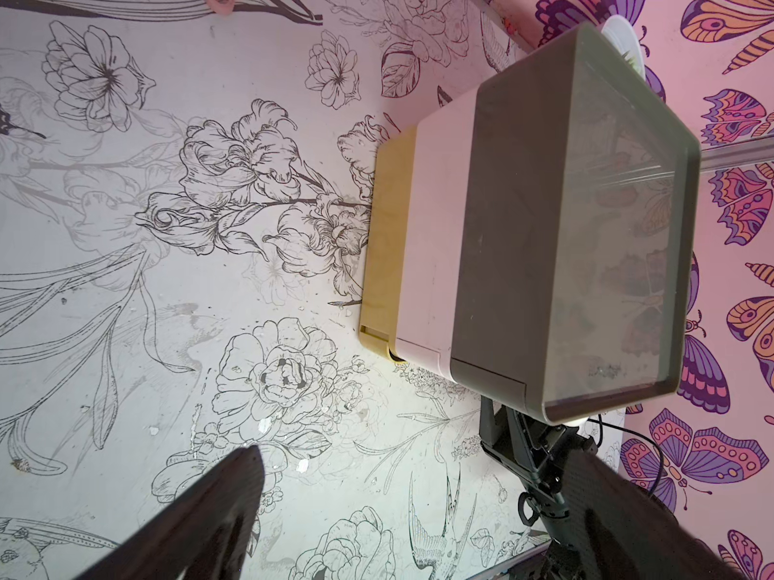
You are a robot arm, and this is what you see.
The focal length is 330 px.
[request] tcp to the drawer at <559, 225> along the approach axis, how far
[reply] approx. 4.0 in
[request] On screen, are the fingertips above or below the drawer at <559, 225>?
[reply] below
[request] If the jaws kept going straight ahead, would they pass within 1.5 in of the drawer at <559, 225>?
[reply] no
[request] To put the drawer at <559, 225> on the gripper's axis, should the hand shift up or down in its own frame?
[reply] up
